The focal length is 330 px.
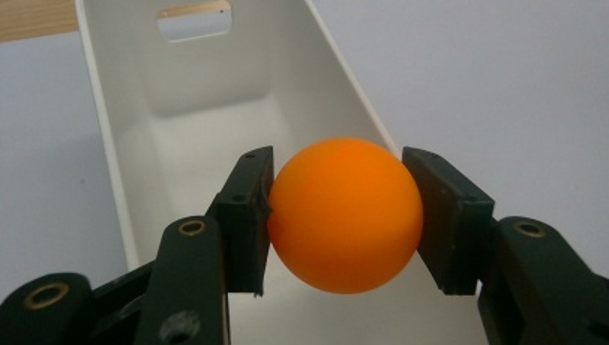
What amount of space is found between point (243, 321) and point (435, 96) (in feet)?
0.73

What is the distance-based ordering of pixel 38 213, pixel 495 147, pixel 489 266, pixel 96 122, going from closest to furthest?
pixel 489 266
pixel 38 213
pixel 96 122
pixel 495 147

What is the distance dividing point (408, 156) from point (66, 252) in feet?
0.65

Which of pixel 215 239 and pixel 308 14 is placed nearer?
pixel 215 239

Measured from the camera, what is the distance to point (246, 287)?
0.08 metres

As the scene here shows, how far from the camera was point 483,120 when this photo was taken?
0.27m

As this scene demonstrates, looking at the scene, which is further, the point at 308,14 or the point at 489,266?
the point at 308,14

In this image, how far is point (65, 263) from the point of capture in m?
0.19

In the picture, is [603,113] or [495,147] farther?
[603,113]

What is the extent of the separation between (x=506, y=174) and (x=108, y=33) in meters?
0.27

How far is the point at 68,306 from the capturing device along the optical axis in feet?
0.18

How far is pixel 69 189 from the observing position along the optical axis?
20.5cm

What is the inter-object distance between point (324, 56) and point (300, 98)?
2.01 inches

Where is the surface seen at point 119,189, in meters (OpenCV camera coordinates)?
(-0.060, 0.006, 0.106)

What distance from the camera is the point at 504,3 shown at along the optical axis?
343mm

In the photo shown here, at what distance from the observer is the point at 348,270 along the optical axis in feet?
0.27

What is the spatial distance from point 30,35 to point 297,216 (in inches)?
12.00

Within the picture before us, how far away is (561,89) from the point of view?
0.961 feet

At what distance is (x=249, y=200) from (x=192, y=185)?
0.14 m

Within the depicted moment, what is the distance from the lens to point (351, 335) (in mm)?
183

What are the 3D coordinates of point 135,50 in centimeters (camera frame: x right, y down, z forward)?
(-9.5, -6.9, 18.1)

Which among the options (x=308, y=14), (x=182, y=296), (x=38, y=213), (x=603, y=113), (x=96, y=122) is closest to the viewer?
(x=182, y=296)

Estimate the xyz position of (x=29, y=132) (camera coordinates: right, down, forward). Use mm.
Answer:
(-187, -27, 219)
